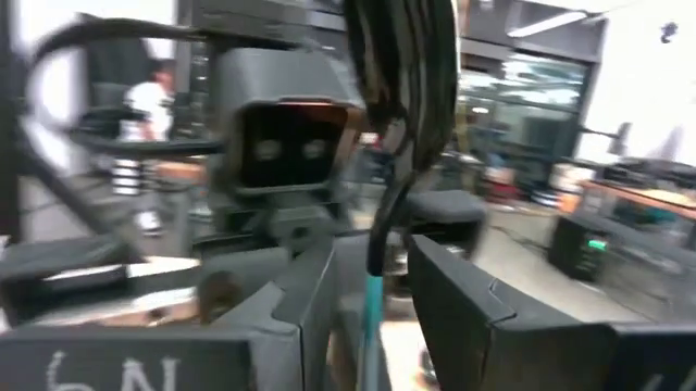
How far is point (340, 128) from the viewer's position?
138 mm

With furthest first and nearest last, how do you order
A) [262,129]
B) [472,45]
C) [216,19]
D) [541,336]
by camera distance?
[472,45], [216,19], [262,129], [541,336]

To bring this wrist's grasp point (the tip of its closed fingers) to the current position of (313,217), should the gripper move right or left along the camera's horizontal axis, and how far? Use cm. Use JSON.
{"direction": "left", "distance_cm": 2.4}

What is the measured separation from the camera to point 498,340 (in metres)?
0.060

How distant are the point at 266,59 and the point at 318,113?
0.030 meters

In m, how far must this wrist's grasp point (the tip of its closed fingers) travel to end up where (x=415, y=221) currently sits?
0.059

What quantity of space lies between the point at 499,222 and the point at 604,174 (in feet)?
4.940

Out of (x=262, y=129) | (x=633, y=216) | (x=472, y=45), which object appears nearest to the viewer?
(x=262, y=129)

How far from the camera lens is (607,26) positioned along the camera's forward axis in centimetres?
452.5

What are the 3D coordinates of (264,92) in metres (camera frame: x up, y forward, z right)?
(0.035, 0.124, -0.028)

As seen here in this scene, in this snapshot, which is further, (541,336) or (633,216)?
(633,216)

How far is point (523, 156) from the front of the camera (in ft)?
16.090

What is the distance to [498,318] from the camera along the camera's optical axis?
0.061 m

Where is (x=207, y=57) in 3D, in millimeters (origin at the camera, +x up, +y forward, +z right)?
(65, 168, -66)

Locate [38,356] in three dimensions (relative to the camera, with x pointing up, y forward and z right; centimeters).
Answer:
(-1.6, 3.5, -3.0)

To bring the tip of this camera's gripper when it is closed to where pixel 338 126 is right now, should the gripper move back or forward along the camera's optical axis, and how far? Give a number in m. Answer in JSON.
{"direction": "forward", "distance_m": 0.028}

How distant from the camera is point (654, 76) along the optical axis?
3.915m

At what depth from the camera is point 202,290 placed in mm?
118

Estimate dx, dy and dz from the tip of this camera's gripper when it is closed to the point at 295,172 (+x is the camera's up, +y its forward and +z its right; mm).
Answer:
(27, 40, -32)

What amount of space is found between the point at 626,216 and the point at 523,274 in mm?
1178

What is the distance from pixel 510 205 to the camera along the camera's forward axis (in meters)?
5.062

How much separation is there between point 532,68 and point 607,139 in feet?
4.277

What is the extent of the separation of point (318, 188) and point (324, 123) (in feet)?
0.109

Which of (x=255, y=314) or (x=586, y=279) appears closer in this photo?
(x=255, y=314)

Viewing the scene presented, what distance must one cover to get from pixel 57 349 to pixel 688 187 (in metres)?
4.135

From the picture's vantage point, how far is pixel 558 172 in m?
4.873

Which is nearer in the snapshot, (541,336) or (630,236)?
(541,336)
